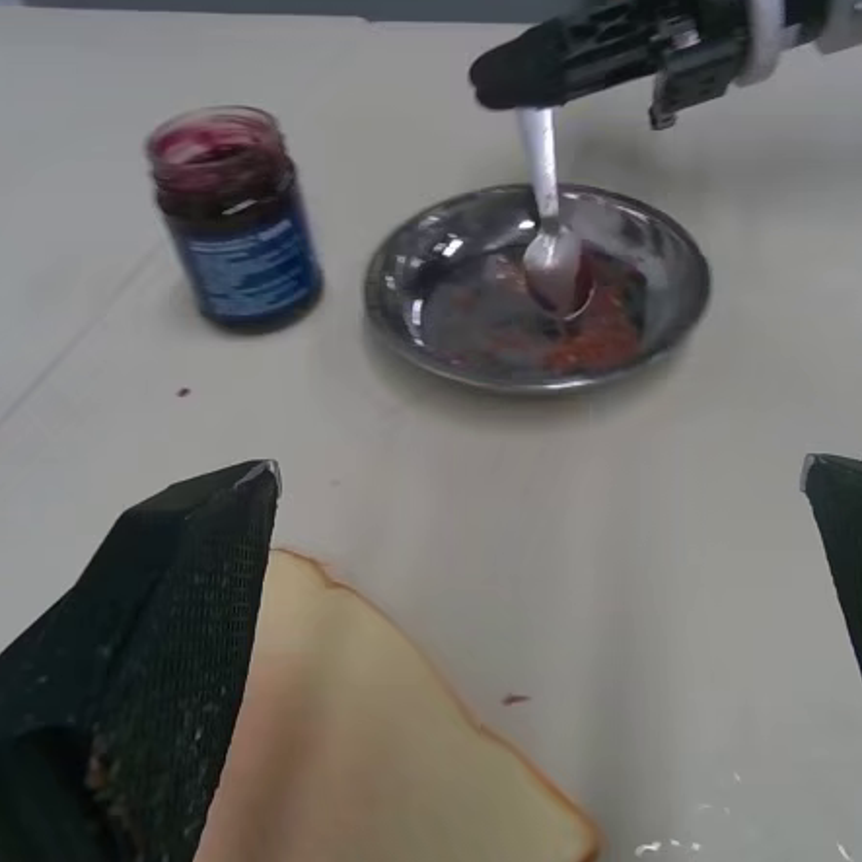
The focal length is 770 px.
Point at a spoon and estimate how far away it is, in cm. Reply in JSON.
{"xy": [555, 275], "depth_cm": 32.4}
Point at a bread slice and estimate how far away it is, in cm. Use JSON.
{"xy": [360, 771], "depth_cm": 18.7}
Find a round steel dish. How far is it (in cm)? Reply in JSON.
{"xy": [448, 304], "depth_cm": 33.1}
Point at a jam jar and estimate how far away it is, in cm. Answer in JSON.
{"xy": [222, 168], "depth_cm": 27.9}
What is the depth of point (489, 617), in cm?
22.8
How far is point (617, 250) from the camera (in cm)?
33.7
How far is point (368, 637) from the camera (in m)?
0.213
